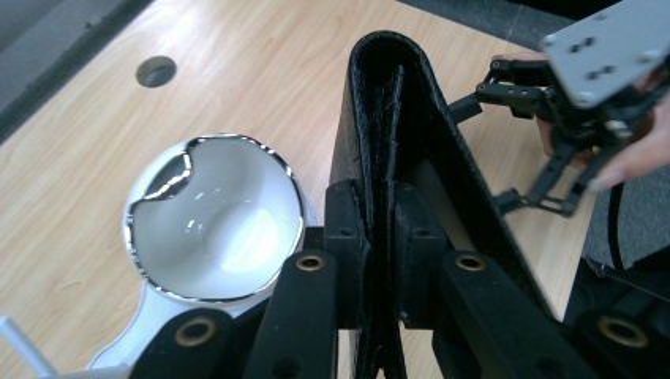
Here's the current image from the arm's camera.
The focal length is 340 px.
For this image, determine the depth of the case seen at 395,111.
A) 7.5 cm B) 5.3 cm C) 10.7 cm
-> C
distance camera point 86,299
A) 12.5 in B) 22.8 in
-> A
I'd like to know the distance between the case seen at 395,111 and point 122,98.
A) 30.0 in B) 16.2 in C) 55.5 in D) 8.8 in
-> B
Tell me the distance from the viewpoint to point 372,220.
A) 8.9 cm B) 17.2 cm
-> A
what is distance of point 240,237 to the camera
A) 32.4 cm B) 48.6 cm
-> A
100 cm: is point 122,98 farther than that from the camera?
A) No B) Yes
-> A
